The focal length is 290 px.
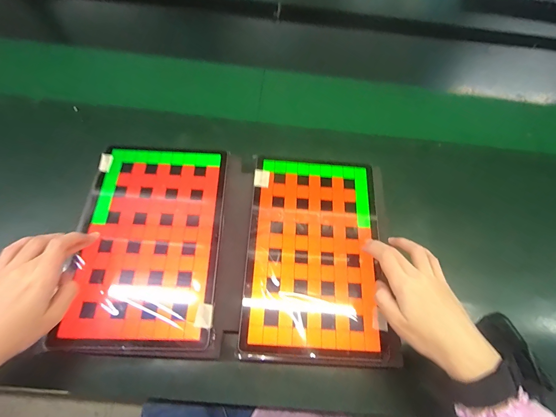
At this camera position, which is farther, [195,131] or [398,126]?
[398,126]

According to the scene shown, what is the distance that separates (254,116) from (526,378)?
1.592ft

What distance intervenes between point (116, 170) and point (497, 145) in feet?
1.96

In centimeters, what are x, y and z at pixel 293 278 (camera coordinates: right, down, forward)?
(1.8, 8.3, 34.6)

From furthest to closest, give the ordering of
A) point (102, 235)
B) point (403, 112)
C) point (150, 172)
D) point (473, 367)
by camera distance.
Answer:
point (403, 112) → point (150, 172) → point (102, 235) → point (473, 367)

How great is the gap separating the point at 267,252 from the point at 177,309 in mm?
120

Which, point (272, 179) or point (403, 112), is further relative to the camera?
point (403, 112)

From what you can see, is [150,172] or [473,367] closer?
[473,367]

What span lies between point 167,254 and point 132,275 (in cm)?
4.5

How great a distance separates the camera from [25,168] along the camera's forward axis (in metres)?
0.66

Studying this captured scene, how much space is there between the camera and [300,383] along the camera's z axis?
0.33 meters

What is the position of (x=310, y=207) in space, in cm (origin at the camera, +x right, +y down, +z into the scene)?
(4.4, -0.1, 38.5)

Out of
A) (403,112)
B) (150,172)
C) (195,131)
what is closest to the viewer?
(150,172)

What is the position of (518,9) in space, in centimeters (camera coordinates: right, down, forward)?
(54.6, -45.1, 65.5)

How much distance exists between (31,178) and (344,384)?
79.5 cm

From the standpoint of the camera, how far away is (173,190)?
1.246ft

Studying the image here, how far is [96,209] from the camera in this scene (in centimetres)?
36.1

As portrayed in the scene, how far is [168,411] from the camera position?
49.9cm

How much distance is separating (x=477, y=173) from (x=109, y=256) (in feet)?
1.81

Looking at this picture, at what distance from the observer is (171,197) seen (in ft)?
1.24

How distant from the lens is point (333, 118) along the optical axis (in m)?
0.55

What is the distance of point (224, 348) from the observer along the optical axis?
13.28 inches

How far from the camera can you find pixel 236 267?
1.141 feet
